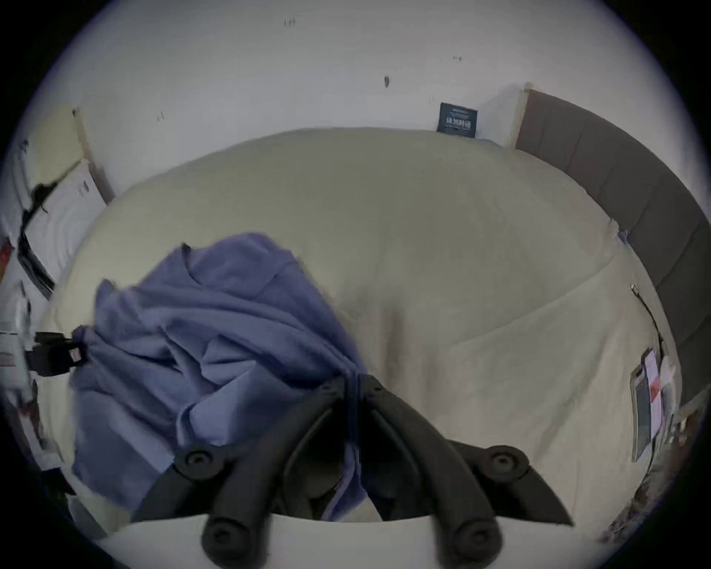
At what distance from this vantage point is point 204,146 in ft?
2.079

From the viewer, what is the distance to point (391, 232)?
0.797 feet

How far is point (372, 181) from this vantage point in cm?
33.5

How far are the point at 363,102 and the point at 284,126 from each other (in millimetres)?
319

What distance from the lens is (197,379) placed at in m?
0.139

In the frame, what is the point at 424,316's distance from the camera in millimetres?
175

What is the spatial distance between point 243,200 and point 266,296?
0.250 m

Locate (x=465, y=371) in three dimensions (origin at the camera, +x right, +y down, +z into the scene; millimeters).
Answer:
(89, 70, 146)

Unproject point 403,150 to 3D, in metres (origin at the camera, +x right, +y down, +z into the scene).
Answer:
(0.126, -0.355, 0.473)

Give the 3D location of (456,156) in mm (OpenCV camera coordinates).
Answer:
(267, -339, 448)

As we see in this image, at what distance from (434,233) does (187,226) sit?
0.409m

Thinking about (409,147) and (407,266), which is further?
(409,147)

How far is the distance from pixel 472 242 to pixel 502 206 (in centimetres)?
14.1

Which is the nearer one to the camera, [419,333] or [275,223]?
[419,333]

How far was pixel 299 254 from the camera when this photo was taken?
0.227 m

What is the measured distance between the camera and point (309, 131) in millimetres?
669

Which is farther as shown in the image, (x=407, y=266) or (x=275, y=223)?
(x=275, y=223)

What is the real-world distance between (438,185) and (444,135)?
1.950ft

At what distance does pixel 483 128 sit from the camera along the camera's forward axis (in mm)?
633

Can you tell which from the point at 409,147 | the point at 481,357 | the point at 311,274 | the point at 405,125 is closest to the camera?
the point at 481,357

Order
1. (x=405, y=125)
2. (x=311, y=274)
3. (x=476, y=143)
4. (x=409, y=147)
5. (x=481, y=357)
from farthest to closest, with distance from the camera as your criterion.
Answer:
(x=405, y=125) → (x=476, y=143) → (x=409, y=147) → (x=311, y=274) → (x=481, y=357)

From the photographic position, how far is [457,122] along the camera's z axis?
0.632 metres

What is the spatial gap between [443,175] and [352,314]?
34.4 cm
